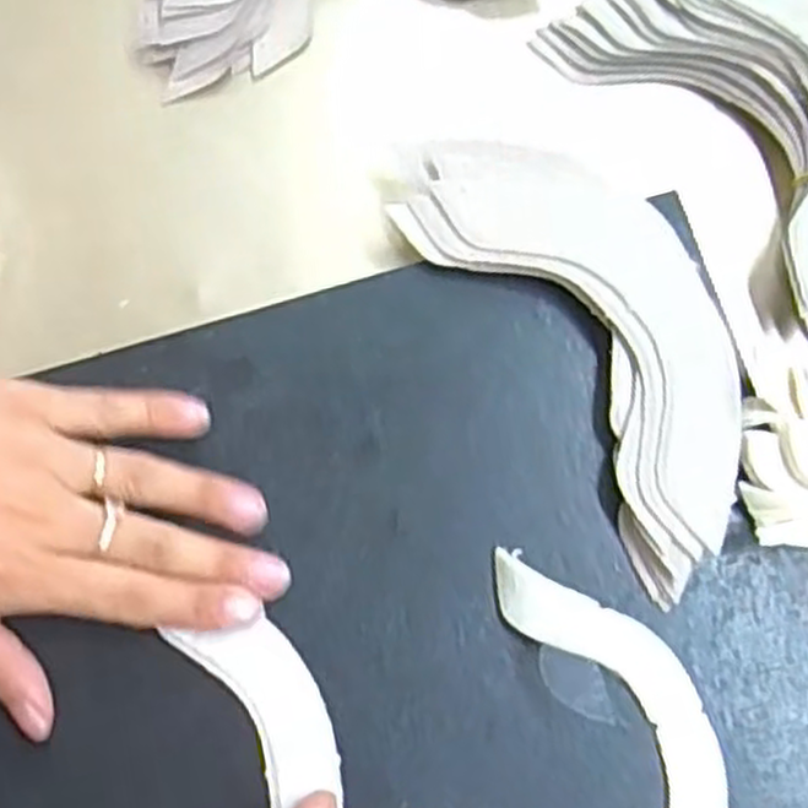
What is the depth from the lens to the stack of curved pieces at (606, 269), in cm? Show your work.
Opposite edges: (430, 145), (716, 555)
True span parallel to the image plane ≈ 18.4 cm
Apparent span = √((716 − 430)² + (555 − 145)²) = 500 px
Focal length ≈ 970 px
Distance = focal length × true span / apparent span = 970 × 18.4 / 500 = 35.7 cm
